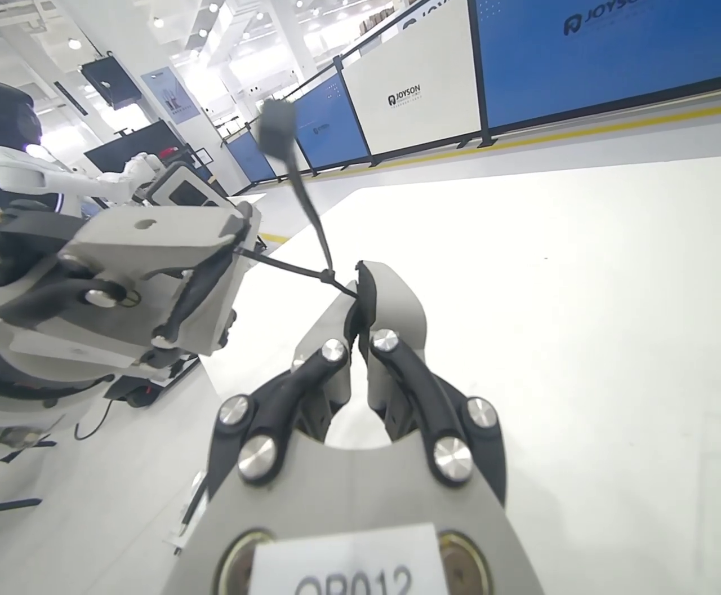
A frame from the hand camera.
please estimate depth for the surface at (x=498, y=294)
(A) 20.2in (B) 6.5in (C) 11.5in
(C) 11.5in
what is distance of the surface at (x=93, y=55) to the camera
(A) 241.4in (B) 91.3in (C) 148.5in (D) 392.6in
(C) 148.5in
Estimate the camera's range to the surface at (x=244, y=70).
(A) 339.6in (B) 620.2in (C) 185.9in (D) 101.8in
(C) 185.9in
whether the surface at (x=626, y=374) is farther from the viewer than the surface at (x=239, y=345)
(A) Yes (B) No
(B) No
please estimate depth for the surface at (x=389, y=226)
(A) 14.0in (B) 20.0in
(B) 20.0in
